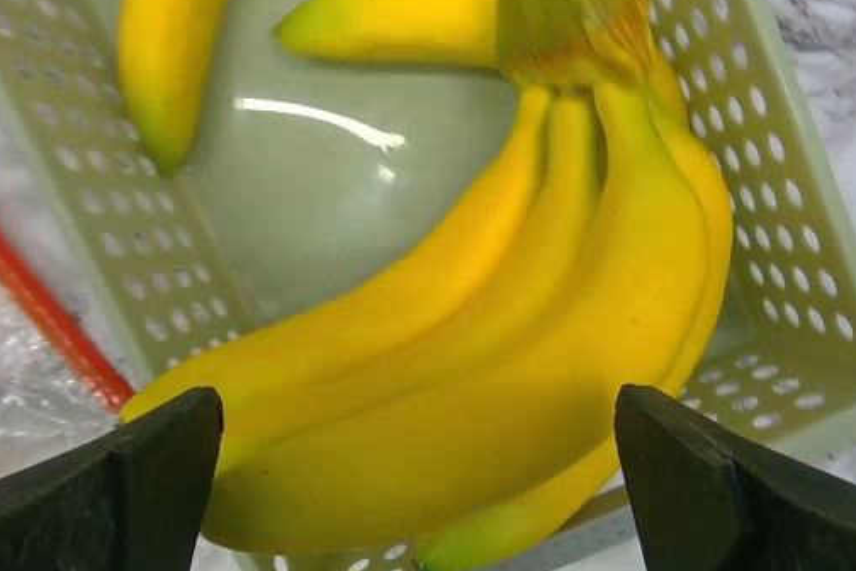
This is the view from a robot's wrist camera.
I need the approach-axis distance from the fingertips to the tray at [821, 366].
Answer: 49 millimeters
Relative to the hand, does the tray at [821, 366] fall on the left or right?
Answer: Right
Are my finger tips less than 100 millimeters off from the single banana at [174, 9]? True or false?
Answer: False
